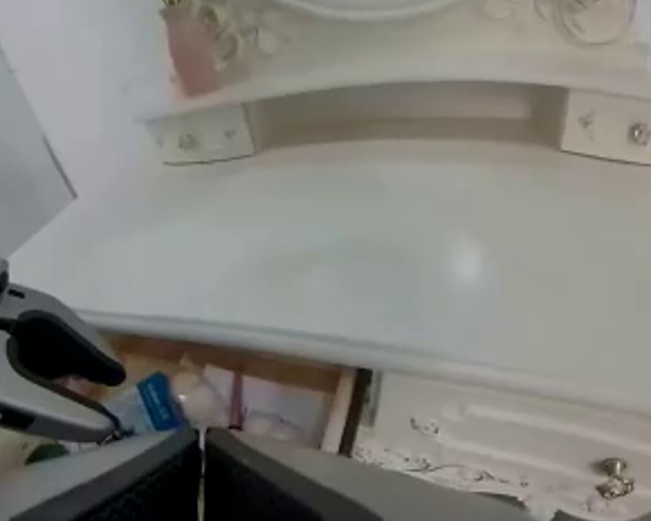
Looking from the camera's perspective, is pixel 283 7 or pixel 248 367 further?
pixel 283 7

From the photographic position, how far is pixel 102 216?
1.296 ft

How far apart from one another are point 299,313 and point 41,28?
0.793 metres

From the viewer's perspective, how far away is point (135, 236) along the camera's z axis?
34.3 cm

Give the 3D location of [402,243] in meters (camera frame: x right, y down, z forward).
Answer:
(0.064, -0.014, 0.295)

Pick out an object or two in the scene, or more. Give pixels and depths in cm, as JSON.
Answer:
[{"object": "pink flower vase", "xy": [194, 41], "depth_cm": 39.9}]

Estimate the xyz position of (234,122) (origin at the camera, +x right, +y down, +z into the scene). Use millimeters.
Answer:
(-113, -188, 431)

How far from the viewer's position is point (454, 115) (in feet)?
1.603

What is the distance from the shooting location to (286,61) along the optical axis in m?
0.468

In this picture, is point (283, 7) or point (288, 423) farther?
point (283, 7)

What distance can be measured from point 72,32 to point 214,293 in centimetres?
65.7

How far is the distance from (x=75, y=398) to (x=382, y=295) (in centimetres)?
22.1

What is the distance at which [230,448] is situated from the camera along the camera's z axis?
0.287 feet

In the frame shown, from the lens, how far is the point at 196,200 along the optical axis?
0.389 meters

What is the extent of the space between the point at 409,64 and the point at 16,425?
1.651 feet

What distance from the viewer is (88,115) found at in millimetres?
601

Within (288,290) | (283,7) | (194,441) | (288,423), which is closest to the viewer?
(194,441)

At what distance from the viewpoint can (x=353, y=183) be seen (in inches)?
14.88
